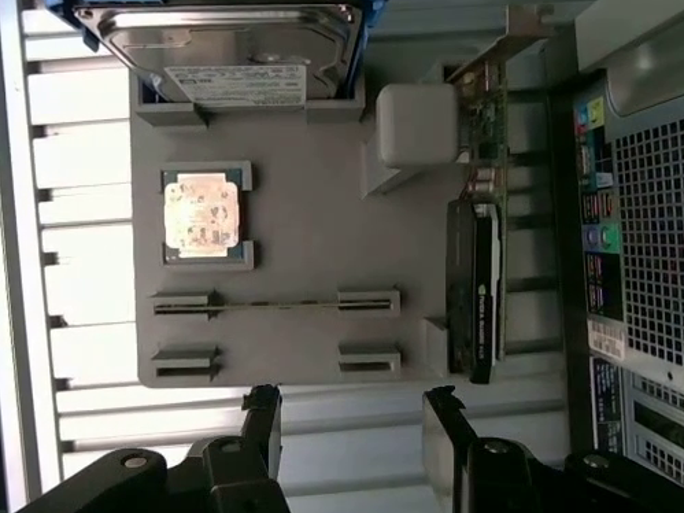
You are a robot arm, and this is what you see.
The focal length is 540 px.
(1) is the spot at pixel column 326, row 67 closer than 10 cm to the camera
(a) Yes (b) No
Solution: (b)
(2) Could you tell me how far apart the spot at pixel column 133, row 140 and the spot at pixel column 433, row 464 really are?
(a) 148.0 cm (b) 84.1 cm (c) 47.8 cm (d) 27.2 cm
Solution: (d)
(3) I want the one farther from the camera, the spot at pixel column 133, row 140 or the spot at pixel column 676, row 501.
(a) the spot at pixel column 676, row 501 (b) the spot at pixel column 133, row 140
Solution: (b)
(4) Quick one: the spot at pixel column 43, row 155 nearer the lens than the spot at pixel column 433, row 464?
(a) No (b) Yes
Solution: (a)
